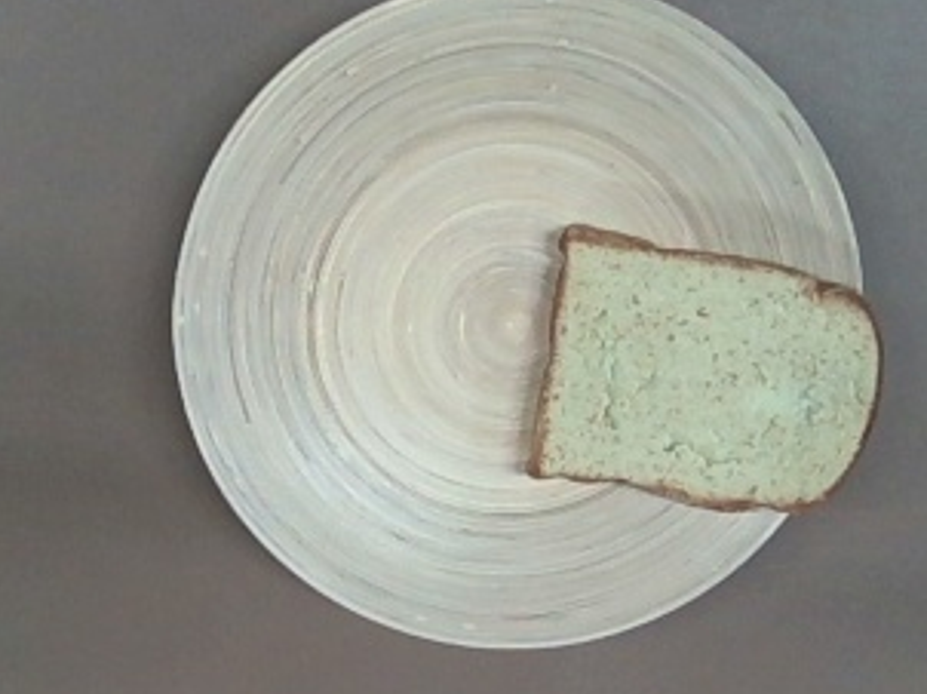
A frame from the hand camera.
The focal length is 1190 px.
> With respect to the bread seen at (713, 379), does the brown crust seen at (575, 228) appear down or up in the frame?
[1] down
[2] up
[2] up
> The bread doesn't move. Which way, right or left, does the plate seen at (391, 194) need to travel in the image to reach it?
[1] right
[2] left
[1] right
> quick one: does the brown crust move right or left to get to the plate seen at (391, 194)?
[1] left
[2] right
[1] left
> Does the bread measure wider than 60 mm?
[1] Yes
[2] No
[1] Yes
